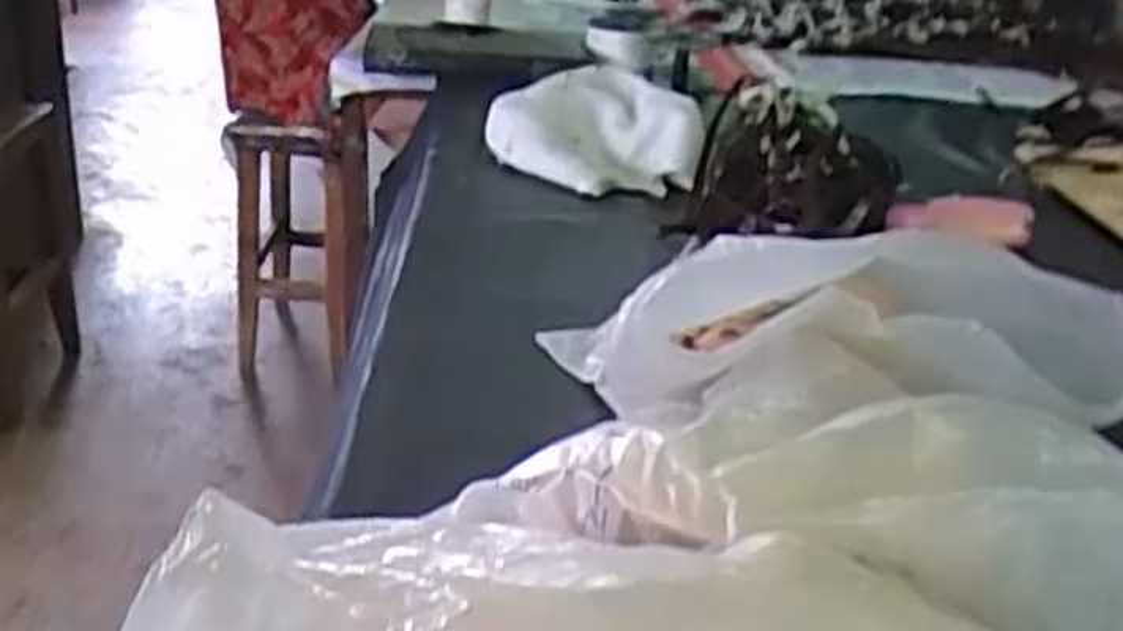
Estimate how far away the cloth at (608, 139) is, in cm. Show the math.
Endpoints: (491, 101), (698, 157)
Actual span ~ 21.7 cm
Span in the image = sqrt((698 - 491)**2 + (157 - 101)**2) = 214 px
Focal length ~ 1180 px
Depth = focal length * actual span / span in the image = 1180 * 21.7 / 214 = 119.7 cm
